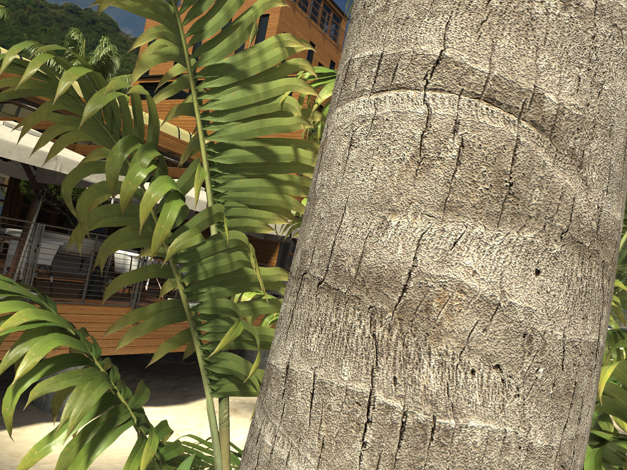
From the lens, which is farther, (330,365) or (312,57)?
(312,57)

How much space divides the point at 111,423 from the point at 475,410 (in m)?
1.68

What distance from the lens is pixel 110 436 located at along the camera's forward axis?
184 centimetres

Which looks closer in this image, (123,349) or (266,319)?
(266,319)

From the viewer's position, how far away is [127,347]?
8165 mm

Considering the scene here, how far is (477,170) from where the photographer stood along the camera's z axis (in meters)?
0.55

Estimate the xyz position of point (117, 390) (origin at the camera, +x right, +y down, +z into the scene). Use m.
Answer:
(-0.76, 0.65, 2.11)

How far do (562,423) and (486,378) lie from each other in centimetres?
10

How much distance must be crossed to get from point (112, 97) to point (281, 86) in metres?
0.64

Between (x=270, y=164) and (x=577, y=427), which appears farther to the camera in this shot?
(x=270, y=164)

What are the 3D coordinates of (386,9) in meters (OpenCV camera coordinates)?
(0.09, -0.26, 0.65)

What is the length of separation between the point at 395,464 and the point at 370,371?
3.5 inches

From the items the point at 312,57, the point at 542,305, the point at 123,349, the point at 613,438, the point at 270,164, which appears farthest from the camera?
the point at 312,57

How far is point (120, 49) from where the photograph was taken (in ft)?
131

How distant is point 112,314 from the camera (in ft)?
25.9

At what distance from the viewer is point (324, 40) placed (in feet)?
105

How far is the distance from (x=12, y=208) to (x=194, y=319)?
1667 cm

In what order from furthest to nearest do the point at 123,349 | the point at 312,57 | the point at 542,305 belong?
the point at 312,57 > the point at 123,349 > the point at 542,305

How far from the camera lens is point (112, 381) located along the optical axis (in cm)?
215

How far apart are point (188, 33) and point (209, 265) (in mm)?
854

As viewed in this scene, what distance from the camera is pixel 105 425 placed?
6.05ft

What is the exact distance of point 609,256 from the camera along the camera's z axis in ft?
1.95

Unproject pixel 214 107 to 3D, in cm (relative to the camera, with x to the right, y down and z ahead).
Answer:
(-37, -44, 204)
